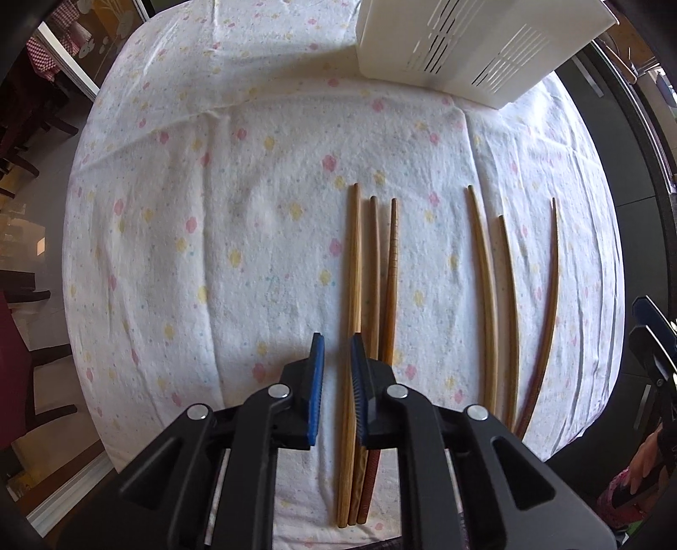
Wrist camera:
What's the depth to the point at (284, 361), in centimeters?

around 13.4 centimeters

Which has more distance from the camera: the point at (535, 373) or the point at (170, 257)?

the point at (535, 373)

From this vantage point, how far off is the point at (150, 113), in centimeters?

around 12.7 centimeters

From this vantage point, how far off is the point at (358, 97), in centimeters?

around 14.3 centimeters

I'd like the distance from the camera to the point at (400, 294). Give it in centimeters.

around 14.2 centimeters

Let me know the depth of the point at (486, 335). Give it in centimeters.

around 14.7 centimeters

